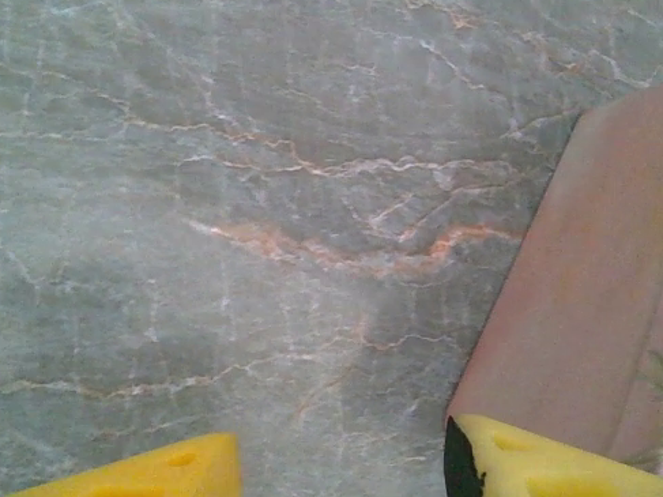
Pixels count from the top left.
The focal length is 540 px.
Point (357, 15) sits 206mm from the camera.
distance from the pink tin at (616, 316) to point (108, 460) is roughly 161mm
Along the camera's viewing axis, the pink tin at (616, 316) is 167mm out.
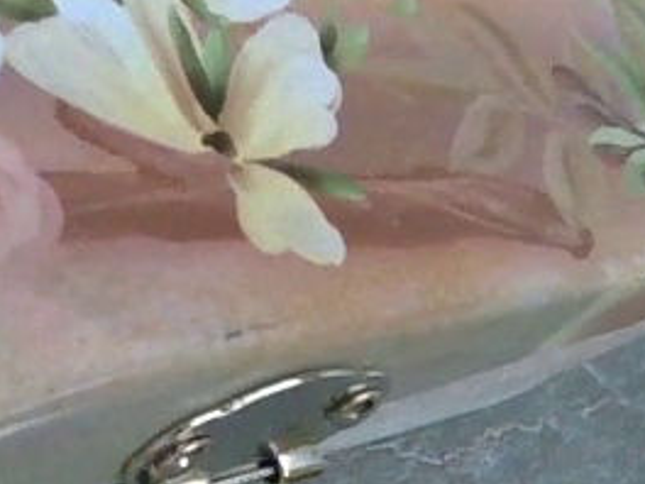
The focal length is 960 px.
The hasp at (247, 419) sits 69mm from the camera.
distance from the pink tin at (162, 52) to the hasp at (247, 419) is roughly 27mm
Along the camera's viewing axis, the pink tin at (162, 52) is 68mm out.
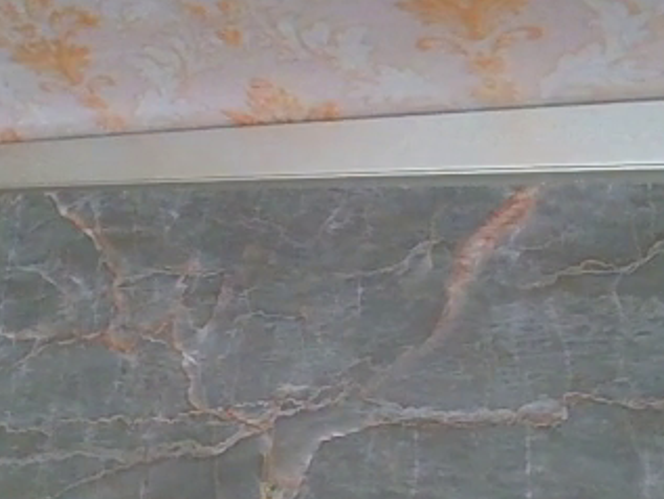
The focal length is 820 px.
Point (241, 70) sits 257mm from the camera.
distance from point (218, 384) to point (392, 367) is roughly 49mm
Along the camera's viewing axis, point (218, 384) is 214mm out.
